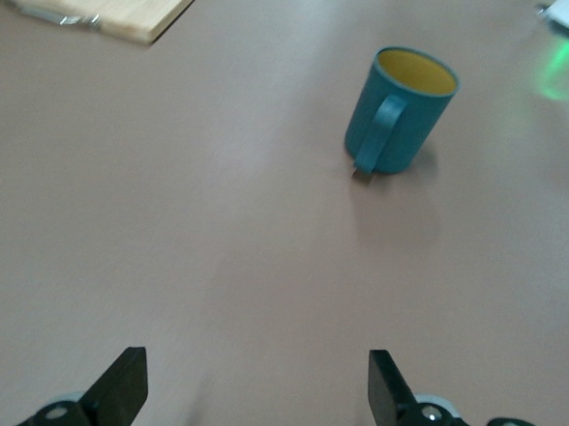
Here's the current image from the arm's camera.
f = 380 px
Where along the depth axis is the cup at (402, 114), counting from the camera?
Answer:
About 0.326 m
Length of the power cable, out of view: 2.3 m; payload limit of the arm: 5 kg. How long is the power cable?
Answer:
The power cable is 2.3 m long.
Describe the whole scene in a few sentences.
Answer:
A teal-blue mug with a yellow interior stands on a smooth, slightly shiny greyish-beige surface. Part of a light wooden object with a metal piece shows at the top left, and a green glow appears near the top right edge. Two black gripper fingers reach in from the bottom of the view.
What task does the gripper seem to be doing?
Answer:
Possibly approaching a mug to pick it up
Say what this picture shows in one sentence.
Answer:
A blue mug with a yellow inside sits on a plain, light-coloured surface, with two black gripper fingers at the bottom edge of the view.
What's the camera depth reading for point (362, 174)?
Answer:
About 0.372 m
